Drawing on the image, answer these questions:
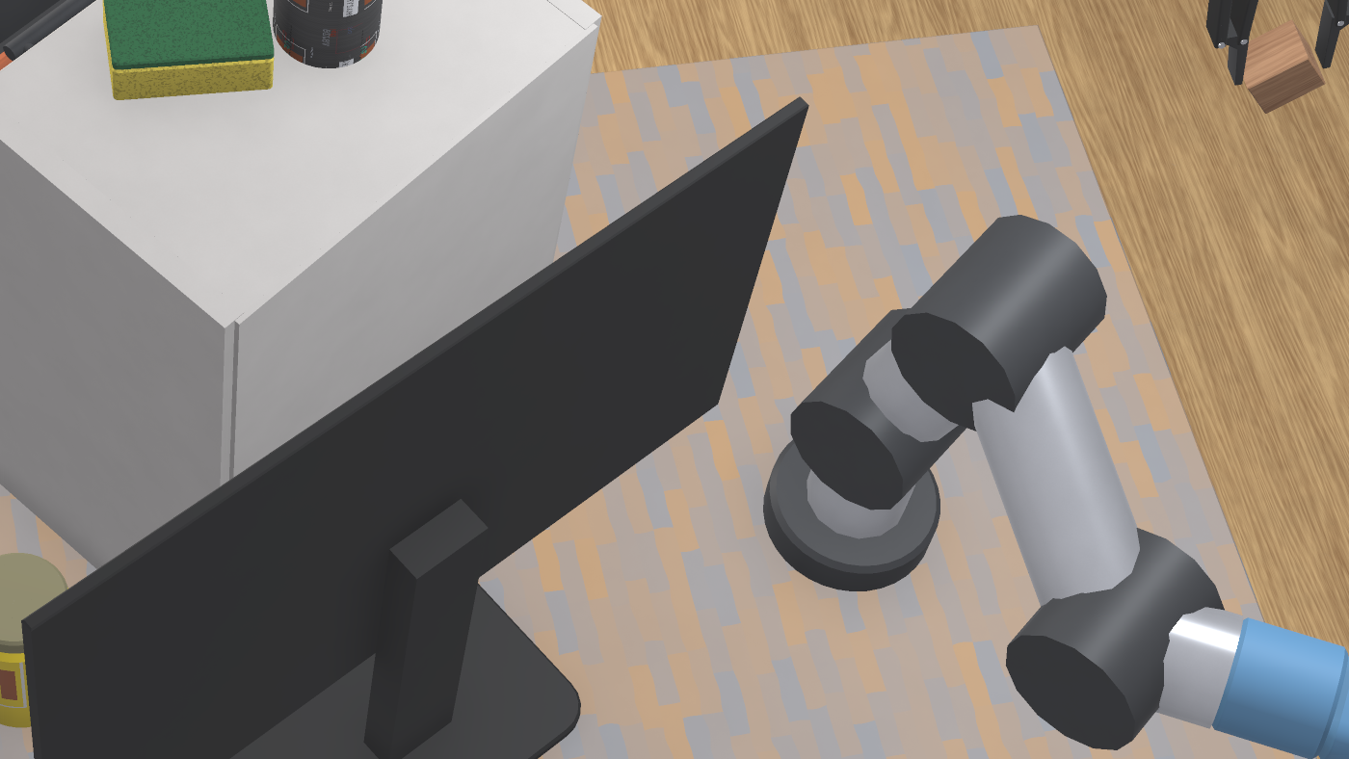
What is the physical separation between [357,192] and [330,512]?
18.6cm

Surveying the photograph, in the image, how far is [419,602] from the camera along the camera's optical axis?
68.82 inches

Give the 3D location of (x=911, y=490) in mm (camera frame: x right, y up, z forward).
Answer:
(163, -76, 2026)

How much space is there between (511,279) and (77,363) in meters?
0.297

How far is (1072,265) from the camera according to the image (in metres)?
1.815

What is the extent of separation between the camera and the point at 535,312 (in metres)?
1.623

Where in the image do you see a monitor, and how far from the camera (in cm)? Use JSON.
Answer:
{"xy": [415, 514], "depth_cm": 171.7}

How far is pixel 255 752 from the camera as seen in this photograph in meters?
1.935

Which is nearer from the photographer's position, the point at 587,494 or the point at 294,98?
the point at 294,98

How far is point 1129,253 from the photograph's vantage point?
3.365 m

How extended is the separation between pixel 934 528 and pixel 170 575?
70.6 centimetres

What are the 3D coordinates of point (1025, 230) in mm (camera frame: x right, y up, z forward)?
(217, 92, 1825)

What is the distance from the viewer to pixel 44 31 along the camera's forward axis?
1766mm

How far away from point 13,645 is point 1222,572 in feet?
2.818

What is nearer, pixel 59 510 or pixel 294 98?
pixel 294 98

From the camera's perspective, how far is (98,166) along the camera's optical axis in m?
1.654

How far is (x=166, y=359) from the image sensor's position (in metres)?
1.692
